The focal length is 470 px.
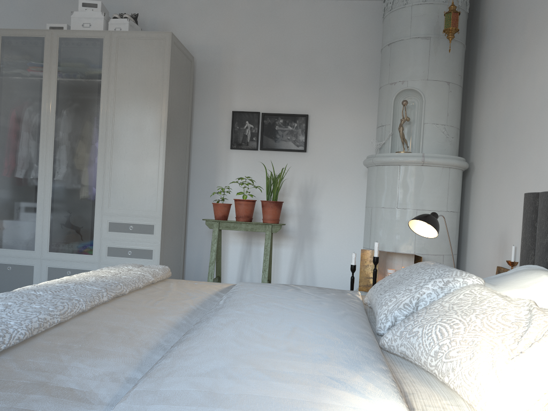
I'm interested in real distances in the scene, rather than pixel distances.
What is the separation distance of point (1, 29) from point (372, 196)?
3168 mm

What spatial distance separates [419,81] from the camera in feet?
11.2

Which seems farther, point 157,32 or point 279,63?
point 279,63

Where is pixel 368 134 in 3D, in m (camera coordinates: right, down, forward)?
(0.83, -0.70, 4.15)

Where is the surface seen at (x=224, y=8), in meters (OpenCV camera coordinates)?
(-0.45, -1.85, 4.27)

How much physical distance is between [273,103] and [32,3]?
97.9 inches

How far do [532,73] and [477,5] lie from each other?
55.9 inches

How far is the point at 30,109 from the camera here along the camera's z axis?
21.2 ft

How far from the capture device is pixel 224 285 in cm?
219

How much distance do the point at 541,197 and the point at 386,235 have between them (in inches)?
57.6

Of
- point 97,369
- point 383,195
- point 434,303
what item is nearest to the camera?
point 97,369

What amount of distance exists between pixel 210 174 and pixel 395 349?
324 cm

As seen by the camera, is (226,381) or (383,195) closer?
(226,381)

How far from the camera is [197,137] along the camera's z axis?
4.32 m

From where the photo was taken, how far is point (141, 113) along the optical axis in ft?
11.8

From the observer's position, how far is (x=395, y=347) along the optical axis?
4.19ft

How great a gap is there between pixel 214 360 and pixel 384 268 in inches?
111

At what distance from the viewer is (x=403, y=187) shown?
11.1ft

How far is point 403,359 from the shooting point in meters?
1.27

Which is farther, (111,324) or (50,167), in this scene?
(50,167)

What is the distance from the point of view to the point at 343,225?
13.7ft

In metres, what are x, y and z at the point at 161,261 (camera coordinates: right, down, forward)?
(-0.86, 0.37, 3.66)

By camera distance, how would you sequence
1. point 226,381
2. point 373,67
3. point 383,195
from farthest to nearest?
point 373,67, point 383,195, point 226,381
